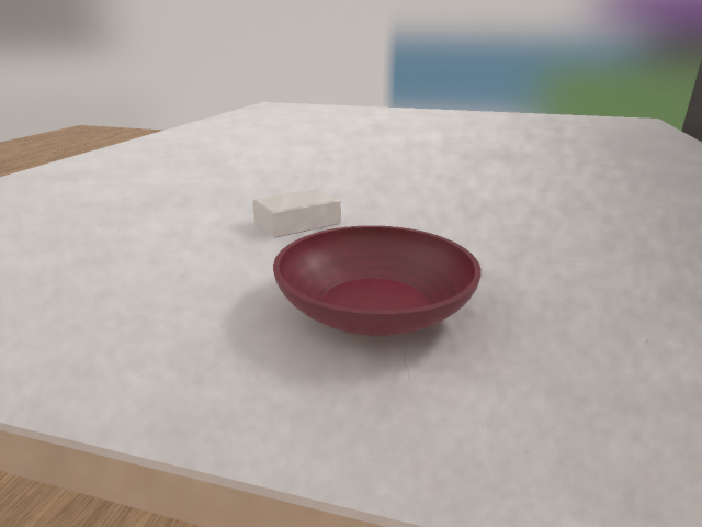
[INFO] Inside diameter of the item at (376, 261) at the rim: 11.0 centimeters
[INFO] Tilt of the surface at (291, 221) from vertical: 0 degrees
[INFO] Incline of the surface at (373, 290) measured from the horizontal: 0 degrees
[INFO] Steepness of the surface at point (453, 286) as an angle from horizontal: 44 degrees
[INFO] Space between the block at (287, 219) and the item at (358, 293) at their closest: 7.4 centimeters
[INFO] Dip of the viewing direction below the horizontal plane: 25 degrees
